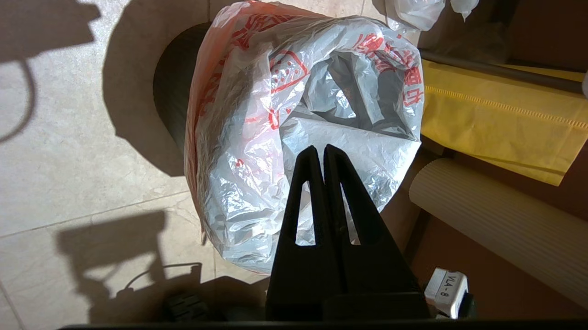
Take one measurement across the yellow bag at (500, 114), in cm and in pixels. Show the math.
True size ≈ 16.0 cm
Edge pixels: (490, 162), (509, 79)
Apparent size = √((509 − 490)² + (162 − 79)²) = 85 px
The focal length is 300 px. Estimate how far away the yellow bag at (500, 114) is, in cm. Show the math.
Distance = focal length × true size / apparent size = 300 × 16.0 / 85 = 56.5 cm
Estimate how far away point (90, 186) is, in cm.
42.7
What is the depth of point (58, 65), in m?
0.344
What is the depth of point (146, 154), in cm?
45.3
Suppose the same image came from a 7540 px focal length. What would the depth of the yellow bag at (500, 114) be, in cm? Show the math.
Distance = focal length × true size / apparent size = 7540 × 16.0 / 85 = 1419.3 cm
